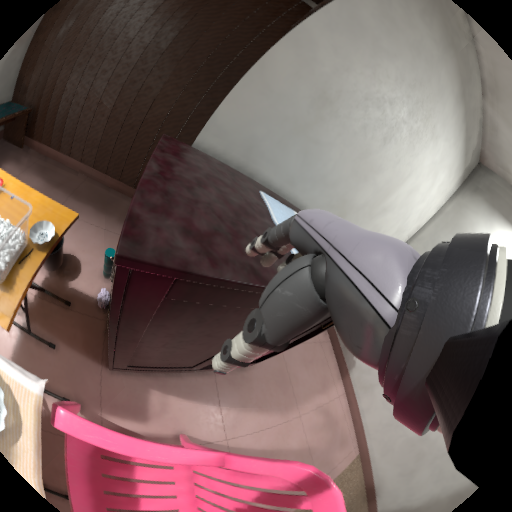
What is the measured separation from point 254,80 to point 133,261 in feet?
1.944

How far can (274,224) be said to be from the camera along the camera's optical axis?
0.511 metres

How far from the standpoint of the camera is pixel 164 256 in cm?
21.1

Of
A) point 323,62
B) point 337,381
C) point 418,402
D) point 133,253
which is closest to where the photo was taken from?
point 418,402

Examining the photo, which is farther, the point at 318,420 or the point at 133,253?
the point at 318,420

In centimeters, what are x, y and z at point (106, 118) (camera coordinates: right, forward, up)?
(-108.2, 85.0, 99.6)

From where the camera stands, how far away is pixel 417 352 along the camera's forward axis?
0.089ft

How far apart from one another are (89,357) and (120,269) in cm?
81.9

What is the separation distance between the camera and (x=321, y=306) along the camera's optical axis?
74 mm

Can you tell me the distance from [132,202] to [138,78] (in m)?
1.353

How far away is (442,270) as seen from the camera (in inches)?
1.15

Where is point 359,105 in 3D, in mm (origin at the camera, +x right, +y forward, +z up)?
(404, 519, 587)

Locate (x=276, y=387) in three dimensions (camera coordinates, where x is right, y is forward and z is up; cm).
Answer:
(13.9, 110.5, -89.3)

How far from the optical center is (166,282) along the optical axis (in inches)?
9.27

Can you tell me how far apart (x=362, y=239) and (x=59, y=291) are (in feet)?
3.839

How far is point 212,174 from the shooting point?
0.470 meters

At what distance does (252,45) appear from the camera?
2.295 feet

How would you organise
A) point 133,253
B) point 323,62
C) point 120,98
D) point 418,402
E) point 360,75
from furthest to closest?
point 120,98 > point 360,75 > point 323,62 > point 133,253 > point 418,402

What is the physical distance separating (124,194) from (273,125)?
1390 mm

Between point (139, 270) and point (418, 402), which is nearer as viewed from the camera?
point (418, 402)

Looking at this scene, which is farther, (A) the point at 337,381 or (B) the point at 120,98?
(A) the point at 337,381

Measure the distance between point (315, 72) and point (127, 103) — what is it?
4.076 ft

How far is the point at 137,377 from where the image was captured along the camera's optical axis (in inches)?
25.93
